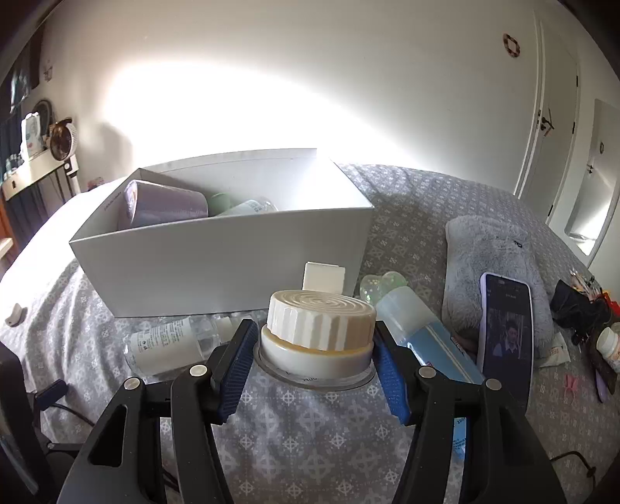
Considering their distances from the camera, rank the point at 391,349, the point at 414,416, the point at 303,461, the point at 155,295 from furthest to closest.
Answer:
the point at 155,295
the point at 303,461
the point at 391,349
the point at 414,416

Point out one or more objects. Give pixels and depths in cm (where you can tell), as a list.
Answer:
- ribbed-lid jar (318, 333): 9.1 cm
- grey plush cushion (496, 252)
- white box (233, 248)
- lilac roll (163, 207)
- pale bottle (248, 207)
- bedspread (310, 446): 15.9 cm

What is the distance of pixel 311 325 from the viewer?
92mm

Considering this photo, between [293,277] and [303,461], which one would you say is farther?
[293,277]

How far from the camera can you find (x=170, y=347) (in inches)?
6.90

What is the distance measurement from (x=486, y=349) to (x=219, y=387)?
0.787 ft

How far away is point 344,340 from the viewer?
9.2cm

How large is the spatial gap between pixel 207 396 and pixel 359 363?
0.062m

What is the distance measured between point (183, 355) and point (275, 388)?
0.091 meters

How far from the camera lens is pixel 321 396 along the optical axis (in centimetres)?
19.6

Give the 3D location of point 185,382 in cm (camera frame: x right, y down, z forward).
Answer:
(-4.3, 4.3, 6.5)

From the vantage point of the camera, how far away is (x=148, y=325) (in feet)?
0.763

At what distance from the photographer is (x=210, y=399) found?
64mm

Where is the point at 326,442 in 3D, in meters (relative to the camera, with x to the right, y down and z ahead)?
(0.014, 0.163, 0.163)

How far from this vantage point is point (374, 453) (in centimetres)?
15.3

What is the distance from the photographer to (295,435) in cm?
16.7

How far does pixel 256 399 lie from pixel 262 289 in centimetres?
11.2

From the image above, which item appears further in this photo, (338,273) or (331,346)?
(338,273)
